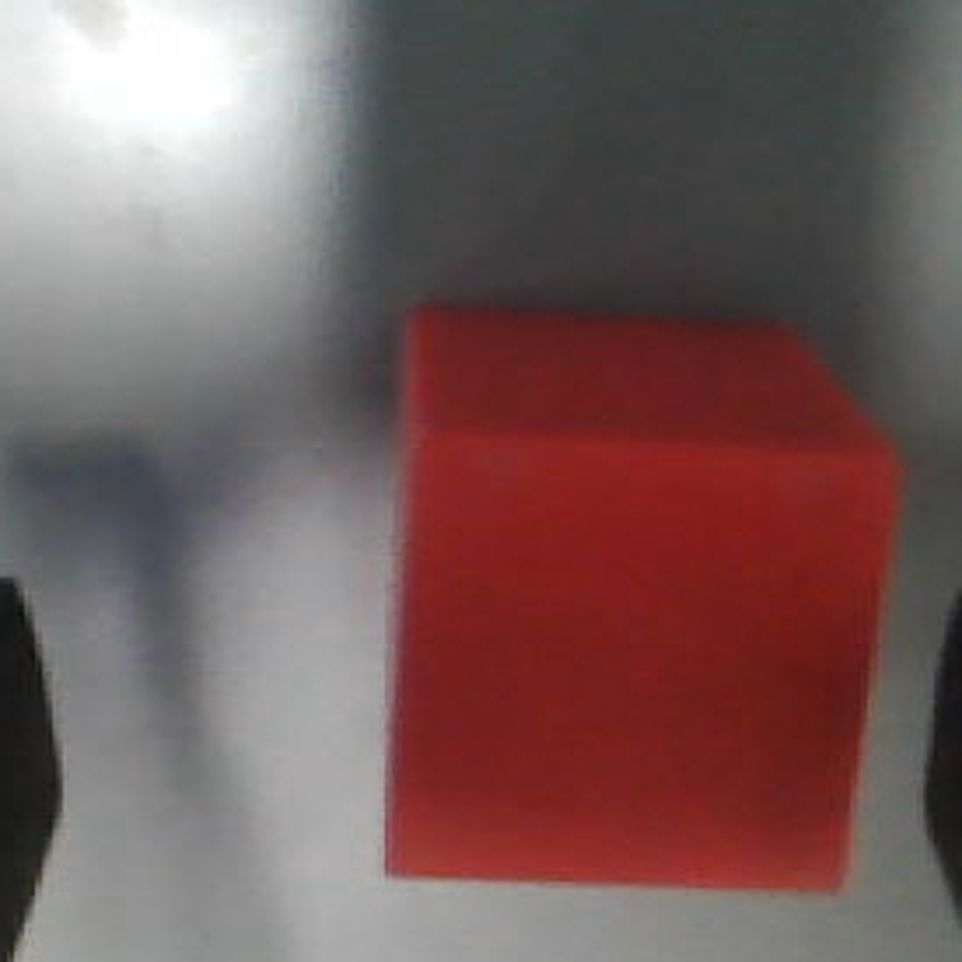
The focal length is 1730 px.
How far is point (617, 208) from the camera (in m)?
0.150
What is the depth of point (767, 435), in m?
0.123
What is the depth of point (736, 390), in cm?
13.4
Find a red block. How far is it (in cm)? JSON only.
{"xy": [645, 501], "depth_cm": 12.1}
